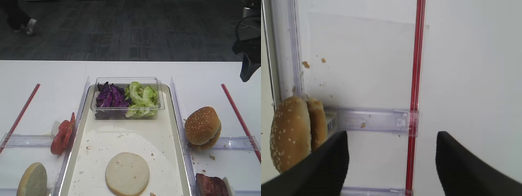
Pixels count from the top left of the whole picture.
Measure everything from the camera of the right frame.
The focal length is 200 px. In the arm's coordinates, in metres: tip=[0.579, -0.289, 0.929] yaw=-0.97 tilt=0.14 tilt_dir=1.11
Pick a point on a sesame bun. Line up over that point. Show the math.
Sesame bun: at (289, 135)
Spot straight below the gripper: (399, 86)
Gap right in the image ≈ -0.101 m
Gap up in the image ≈ -0.027 m
Image right, in the arm's axes = (cos(yaw), sin(yaw)) = (cos(-0.97), sin(-0.97)) = (0.565, -0.825)
Image up, in the arm's axes = (-sin(yaw), cos(yaw)) = (0.825, 0.565)
Move = gap right × image right + gap up × image up = -0.101 × (0.565, -0.825) + (-0.027) × (0.825, 0.565) = (-0.079, 0.068) m
New position = tip + move = (0.579, -0.289) + (-0.079, 0.068) = (0.500, -0.221) m
Distance to move = √((-0.079)² + 0.068²) = 0.104 m
Lined up already (within 0.02 m)? 0.104 ≥ 0.02, so no
